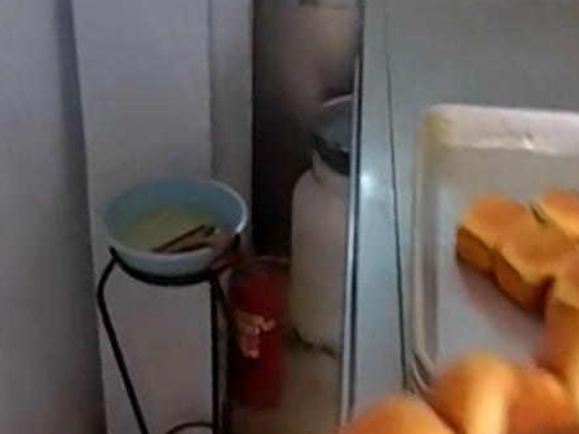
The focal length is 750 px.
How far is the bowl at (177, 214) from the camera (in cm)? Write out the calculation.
Endpoints: (100, 219), (249, 219)
Actual span: about 25.4 cm
Span in the image = 249 - 100 = 149 px
Distance from the camera = focal length * actual span / span in the image = 750 * 25.4 / 149 = 127.9 cm
